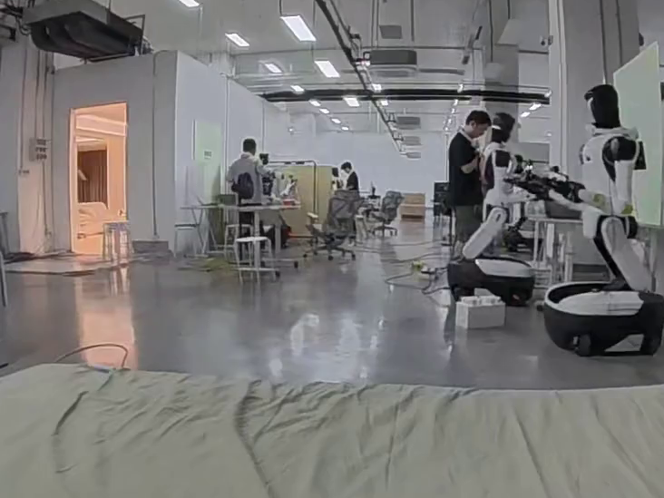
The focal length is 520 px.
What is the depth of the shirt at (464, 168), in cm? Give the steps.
Physical size ≈ 65.9 cm
Edges: (464, 133), (464, 205)
Apparent size = 205 - 133 = 72 px
Distance from the camera = focal length · physical size / apparent size = 520 · 65.9 / 72 = 475.9 cm
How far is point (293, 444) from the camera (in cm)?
78.9
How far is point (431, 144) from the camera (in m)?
7.14
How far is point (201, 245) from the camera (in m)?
7.00
